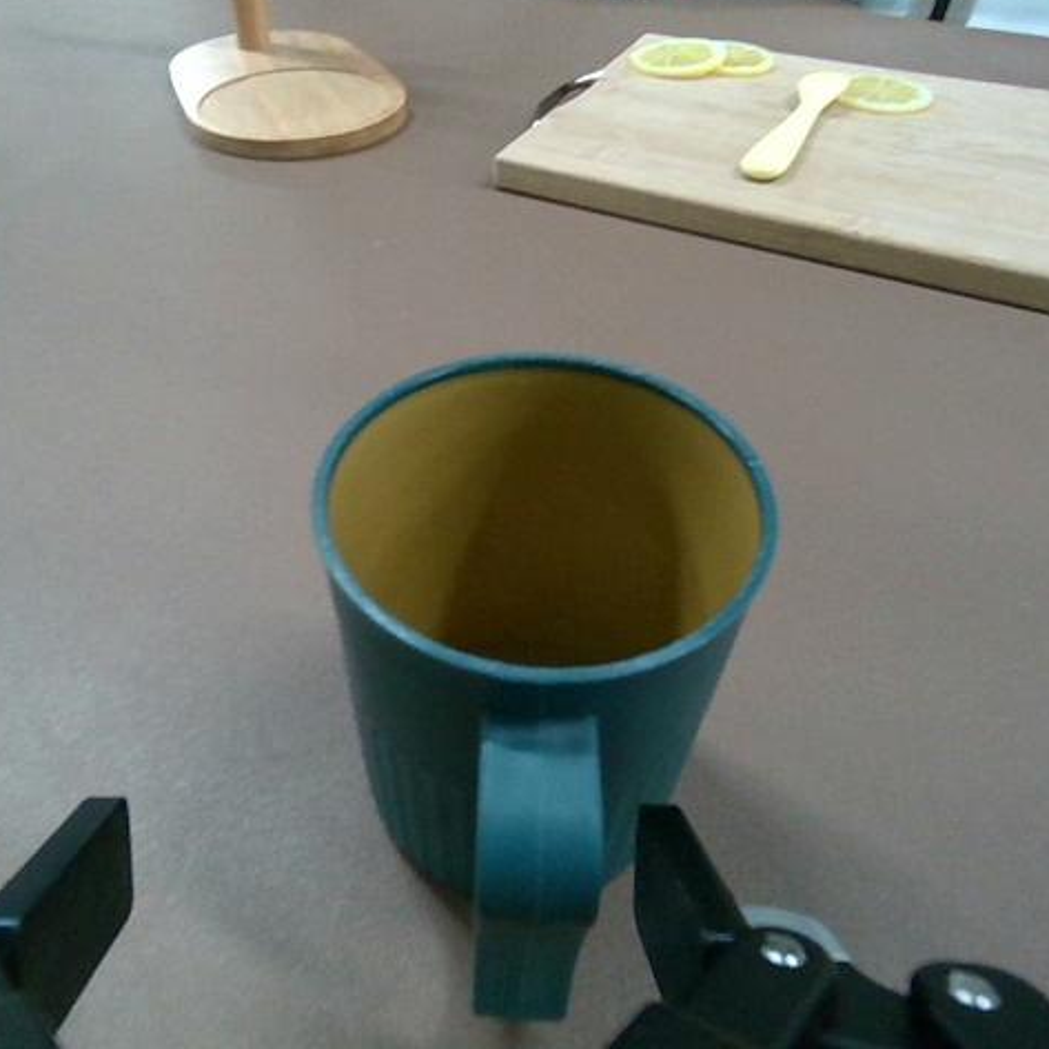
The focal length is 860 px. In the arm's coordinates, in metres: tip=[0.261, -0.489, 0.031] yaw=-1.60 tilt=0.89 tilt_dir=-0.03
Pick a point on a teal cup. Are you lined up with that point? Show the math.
Teal cup: pixel (548, 528)
Going straight down, the gripper lands at: (396, 928)
Offset right in the image ≈ 0.038 m
Offset up in the image ≈ 0.074 m
Image right, in the arm's axes = (cos(yaw), sin(yaw)) = (cos(-1.60), sin(-1.60)) = (-0.029, -1.000)
Image up, in the arm's axes = (-sin(yaw), cos(yaw)) = (1.000, -0.029)
Move = offset right × image right + offset up × image up = 0.038 × (-0.029, -1.000) + 0.074 × (1.000, -0.029) = (0.073, -0.040) m
New position = tip + move = (0.261, -0.489) + (0.073, -0.040) = (0.334, -0.529) m
Distance to move = √(0.073² + (-0.040)²) = 0.083 m
Lined up (within 0.02 m)? 0.083 ≥ 0.02, so no
